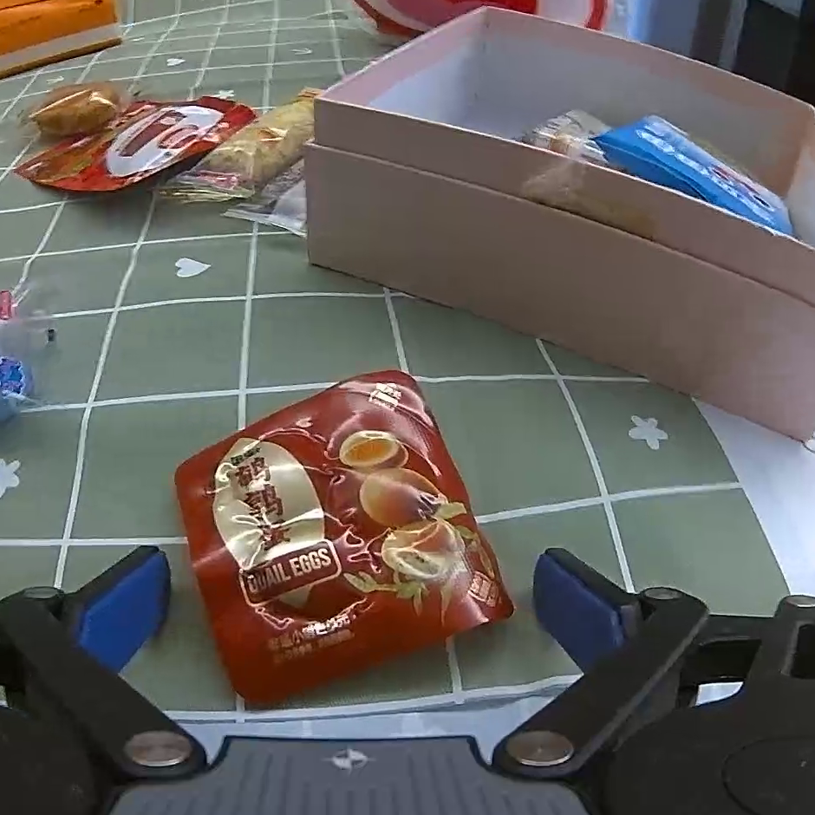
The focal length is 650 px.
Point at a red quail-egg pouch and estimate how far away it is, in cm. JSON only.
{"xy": [342, 523], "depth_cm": 15.3}
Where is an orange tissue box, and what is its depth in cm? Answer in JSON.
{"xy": [30, 24], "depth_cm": 44.1}
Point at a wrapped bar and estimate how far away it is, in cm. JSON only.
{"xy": [247, 154], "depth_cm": 27.8}
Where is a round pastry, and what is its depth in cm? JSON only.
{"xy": [78, 107], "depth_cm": 34.0}
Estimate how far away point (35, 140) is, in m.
0.35
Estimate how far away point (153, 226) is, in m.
0.27
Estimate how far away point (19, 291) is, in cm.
24.1
